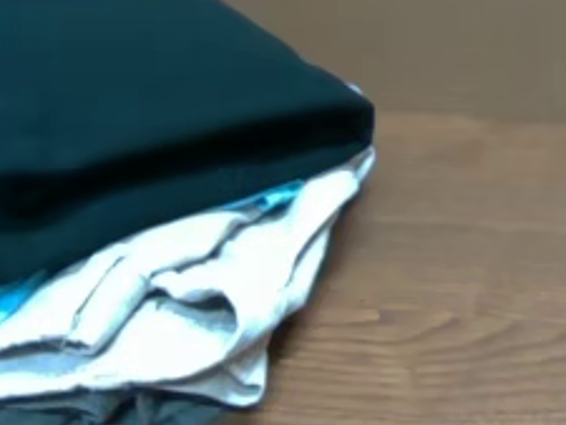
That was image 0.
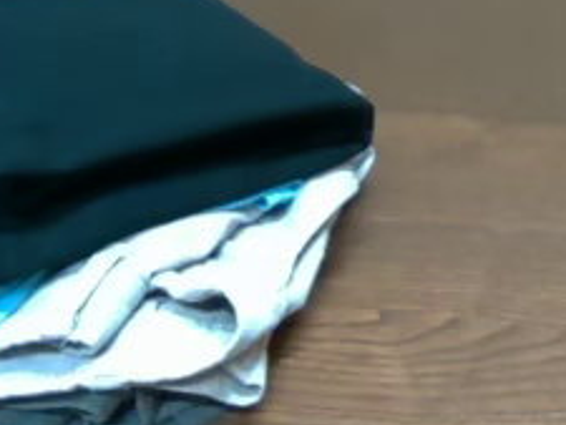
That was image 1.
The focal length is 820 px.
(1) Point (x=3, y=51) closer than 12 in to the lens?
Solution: No
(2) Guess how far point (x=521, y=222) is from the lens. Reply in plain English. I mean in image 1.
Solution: Roughly 18 in from the viewpoint.
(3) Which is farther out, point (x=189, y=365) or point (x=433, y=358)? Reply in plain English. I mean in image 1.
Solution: Point (x=433, y=358).
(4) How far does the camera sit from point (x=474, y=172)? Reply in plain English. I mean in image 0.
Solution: Depth: 21 in.
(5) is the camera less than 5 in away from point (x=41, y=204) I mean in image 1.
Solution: No
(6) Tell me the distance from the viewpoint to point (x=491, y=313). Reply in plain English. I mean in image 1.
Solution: Close to 16 in.
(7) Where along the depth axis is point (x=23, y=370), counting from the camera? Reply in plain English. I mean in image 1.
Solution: Estimated at 13 in.
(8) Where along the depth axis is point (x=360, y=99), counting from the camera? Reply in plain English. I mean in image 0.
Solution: 16 in.
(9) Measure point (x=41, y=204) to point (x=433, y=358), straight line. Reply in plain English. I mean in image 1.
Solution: They're about 7 in apart.
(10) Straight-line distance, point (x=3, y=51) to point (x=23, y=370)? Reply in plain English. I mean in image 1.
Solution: My estimate is 5 in.
